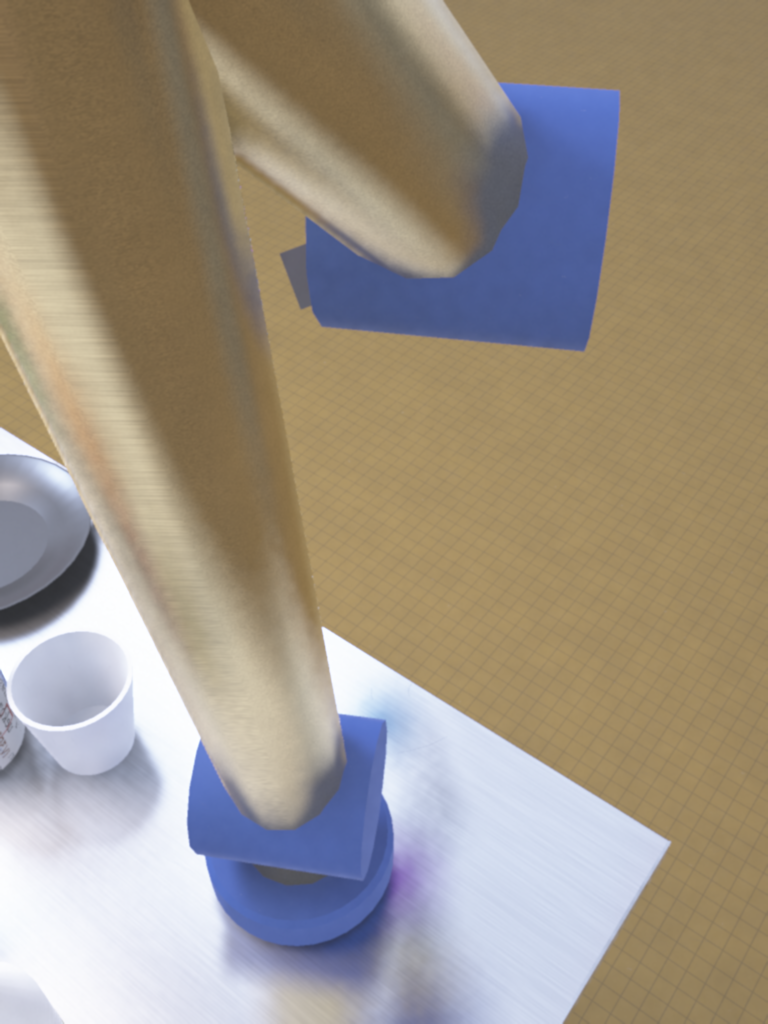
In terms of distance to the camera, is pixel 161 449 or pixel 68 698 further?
pixel 68 698

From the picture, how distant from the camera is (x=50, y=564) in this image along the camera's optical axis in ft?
2.977

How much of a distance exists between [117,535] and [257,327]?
0.095 metres

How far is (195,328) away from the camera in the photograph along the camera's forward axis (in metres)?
0.275

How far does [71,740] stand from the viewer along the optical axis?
72.6 cm

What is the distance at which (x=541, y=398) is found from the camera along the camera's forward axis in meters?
2.352

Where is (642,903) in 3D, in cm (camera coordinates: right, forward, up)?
(38.4, 155.4, -58.1)

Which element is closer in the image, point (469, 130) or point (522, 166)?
point (469, 130)

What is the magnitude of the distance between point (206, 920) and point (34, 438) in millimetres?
1747

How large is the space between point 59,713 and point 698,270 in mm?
2309

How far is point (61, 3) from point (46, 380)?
0.113 m

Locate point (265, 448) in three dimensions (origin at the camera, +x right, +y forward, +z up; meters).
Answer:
(-0.038, 0.337, 0.020)

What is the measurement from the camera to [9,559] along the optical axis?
0.922 m

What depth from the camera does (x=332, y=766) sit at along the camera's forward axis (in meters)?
0.581

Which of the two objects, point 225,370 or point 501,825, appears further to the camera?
point 501,825

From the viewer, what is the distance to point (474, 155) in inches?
12.81

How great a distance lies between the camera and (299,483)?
7.119 feet
